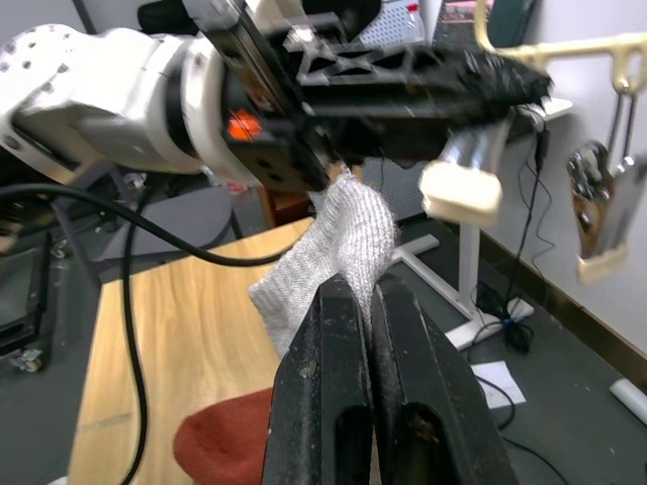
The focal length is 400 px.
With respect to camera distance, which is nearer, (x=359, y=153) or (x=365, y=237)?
(x=365, y=237)

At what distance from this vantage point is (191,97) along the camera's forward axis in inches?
5.96

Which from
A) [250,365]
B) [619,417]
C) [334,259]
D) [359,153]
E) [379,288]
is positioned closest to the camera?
[379,288]

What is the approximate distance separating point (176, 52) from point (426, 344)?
156mm

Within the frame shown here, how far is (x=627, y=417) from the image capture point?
0.88 meters

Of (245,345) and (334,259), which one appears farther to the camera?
(245,345)

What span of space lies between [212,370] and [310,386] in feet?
1.21

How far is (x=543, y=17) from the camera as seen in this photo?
90.7cm

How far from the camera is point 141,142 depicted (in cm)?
16.8

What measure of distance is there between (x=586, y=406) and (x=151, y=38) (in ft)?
3.68

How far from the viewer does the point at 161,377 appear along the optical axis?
1.304 ft

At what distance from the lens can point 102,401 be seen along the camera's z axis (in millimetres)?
374

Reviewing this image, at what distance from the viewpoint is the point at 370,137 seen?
5.45 inches

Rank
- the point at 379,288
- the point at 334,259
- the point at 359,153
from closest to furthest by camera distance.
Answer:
the point at 379,288 → the point at 334,259 → the point at 359,153

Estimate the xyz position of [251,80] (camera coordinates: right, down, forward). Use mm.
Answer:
(-24, -52, 132)

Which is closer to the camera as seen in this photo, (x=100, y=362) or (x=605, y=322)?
(x=100, y=362)

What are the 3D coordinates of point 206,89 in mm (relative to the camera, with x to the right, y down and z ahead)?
(-44, -56, 150)

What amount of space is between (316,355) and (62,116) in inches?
6.61

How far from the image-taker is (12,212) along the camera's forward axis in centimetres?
19.1

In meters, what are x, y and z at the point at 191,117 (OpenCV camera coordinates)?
(-0.051, -0.047, 0.154)

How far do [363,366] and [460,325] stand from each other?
114.0 cm

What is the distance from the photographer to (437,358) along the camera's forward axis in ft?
0.22
